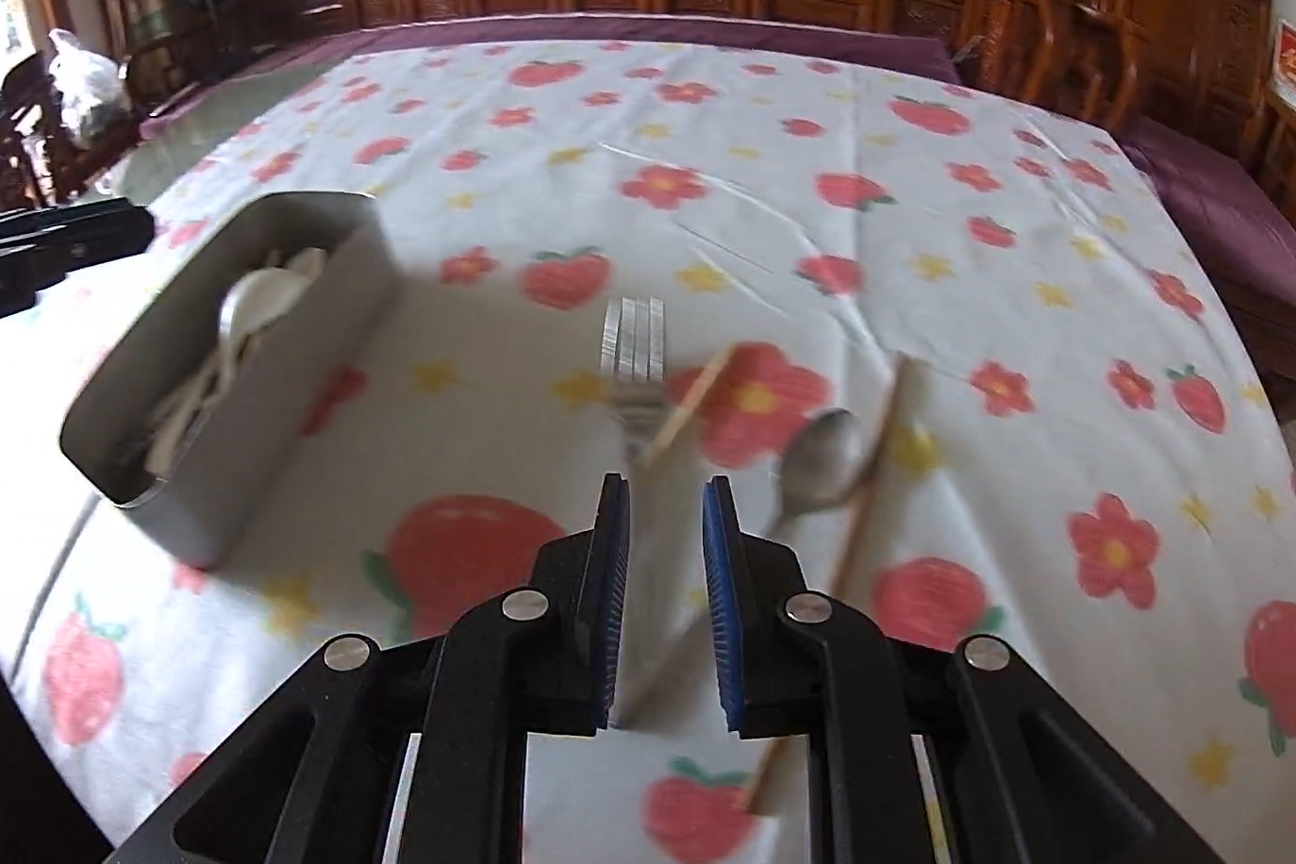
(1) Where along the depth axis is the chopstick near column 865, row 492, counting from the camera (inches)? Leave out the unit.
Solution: 8.4
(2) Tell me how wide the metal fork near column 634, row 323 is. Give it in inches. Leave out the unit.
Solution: 1.0
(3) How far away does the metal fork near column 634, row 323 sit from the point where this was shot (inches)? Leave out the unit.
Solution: 10.9
